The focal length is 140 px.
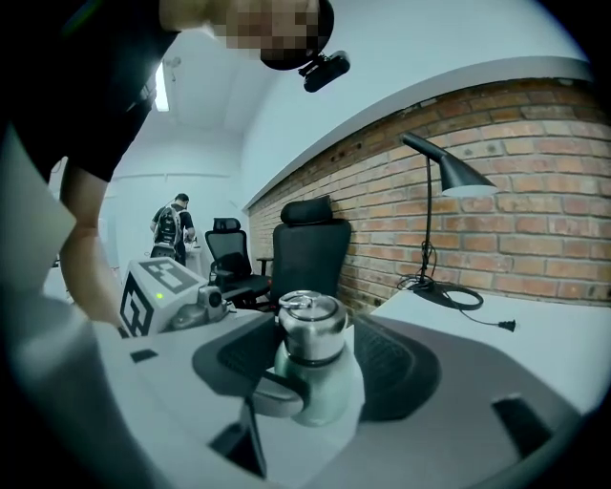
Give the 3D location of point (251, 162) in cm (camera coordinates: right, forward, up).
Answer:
(-83.9, 183.6, 114.4)

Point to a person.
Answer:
[176, 228]

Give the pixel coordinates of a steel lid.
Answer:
(310, 316)

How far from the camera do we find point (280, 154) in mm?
1037

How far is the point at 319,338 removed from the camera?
8.4 cm

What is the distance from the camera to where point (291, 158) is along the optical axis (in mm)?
894

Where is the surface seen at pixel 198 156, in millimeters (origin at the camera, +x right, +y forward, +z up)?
(-2105, 2067, 1624)

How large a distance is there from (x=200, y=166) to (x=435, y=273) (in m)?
3.380

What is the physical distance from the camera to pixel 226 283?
1.198 meters

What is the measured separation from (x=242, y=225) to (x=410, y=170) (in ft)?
9.242

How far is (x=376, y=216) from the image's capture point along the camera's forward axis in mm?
594

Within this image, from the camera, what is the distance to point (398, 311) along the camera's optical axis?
11.89 inches

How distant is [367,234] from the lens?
63.9cm

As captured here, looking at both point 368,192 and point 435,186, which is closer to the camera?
point 435,186

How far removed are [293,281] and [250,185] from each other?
1613 mm

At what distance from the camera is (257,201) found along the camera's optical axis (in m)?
2.092

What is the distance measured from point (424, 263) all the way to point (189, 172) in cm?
328.8

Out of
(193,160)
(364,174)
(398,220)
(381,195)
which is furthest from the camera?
(193,160)

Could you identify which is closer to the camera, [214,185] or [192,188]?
[192,188]
